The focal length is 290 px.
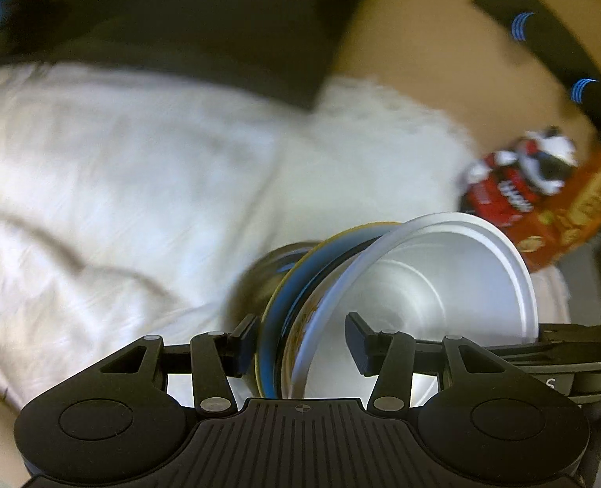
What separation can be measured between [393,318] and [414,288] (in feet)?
0.081

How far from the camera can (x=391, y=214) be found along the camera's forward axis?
16.25 inches

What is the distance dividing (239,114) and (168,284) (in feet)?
0.705

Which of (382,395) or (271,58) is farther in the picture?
(271,58)

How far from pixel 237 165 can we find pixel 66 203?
0.678 feet

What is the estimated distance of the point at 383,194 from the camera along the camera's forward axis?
0.418 meters

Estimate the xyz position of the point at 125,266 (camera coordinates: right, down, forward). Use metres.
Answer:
(-0.175, 0.022, 0.257)

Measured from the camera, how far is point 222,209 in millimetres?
298

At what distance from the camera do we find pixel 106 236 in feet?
0.849

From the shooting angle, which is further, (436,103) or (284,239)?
(436,103)

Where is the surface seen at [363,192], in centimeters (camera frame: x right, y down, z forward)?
(8.8, -7.3, 40.6)

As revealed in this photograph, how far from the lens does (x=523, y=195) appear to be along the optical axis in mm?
349

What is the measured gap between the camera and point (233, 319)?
27.0 centimetres

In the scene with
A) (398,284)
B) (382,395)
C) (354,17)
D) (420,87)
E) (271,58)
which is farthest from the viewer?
(420,87)

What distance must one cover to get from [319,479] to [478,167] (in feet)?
1.593

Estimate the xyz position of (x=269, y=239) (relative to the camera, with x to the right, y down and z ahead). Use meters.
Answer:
(-0.035, -0.005, 0.328)

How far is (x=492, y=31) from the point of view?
0.271 metres

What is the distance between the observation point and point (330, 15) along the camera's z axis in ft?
0.773

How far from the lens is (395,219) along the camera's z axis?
41.3 cm

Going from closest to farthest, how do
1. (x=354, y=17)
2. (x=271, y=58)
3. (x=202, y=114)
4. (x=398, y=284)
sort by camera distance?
(x=398, y=284) < (x=354, y=17) < (x=271, y=58) < (x=202, y=114)

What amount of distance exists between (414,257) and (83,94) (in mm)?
442

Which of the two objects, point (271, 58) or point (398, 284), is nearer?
point (398, 284)

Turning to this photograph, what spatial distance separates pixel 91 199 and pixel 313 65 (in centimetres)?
28.7
